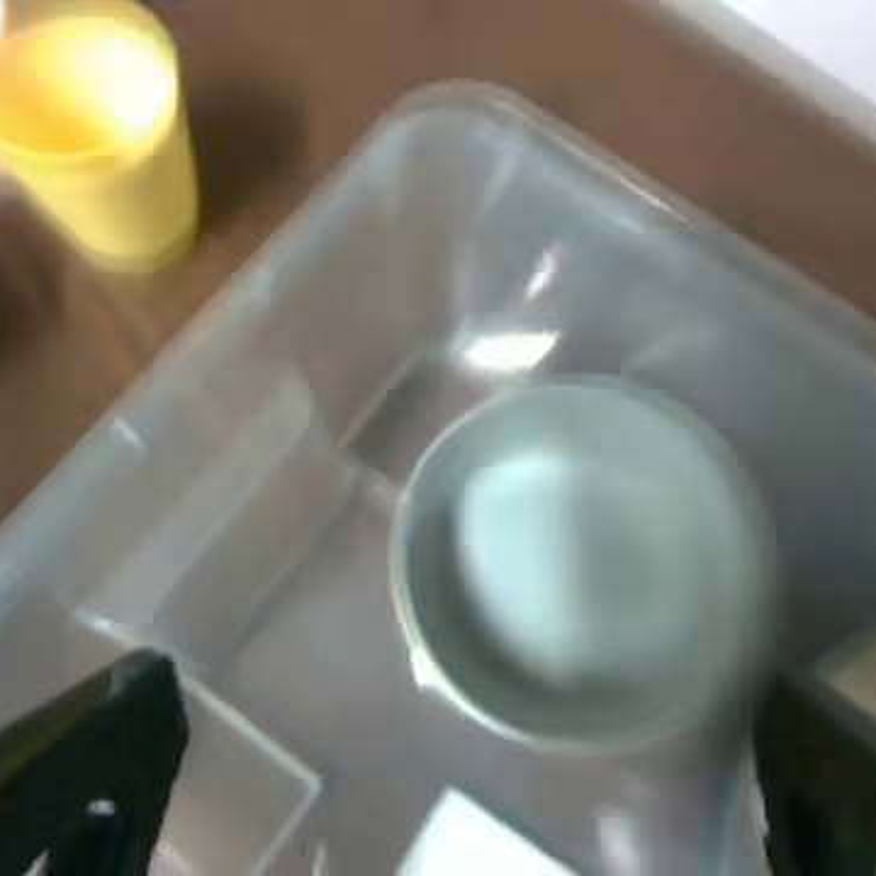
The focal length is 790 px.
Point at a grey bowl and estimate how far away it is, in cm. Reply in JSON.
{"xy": [585, 565], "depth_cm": 30.6}
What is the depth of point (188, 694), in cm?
29.5
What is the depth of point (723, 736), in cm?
30.4
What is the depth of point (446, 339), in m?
0.338
